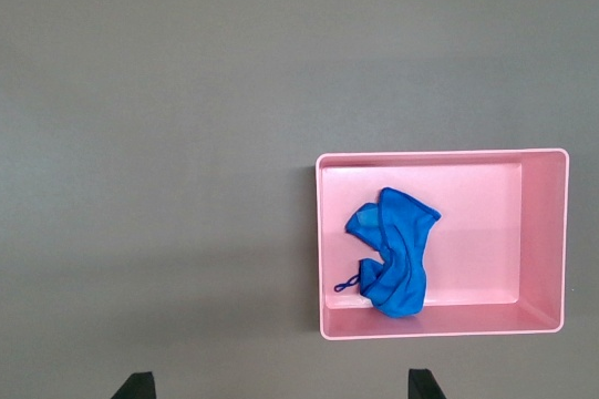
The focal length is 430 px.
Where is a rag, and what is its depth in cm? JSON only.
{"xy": [391, 251], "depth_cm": 62.1}
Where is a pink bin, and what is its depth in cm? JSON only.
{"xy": [472, 245], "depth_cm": 64.6}
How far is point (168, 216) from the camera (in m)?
0.640
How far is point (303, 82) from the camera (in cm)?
62.1
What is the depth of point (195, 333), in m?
0.659
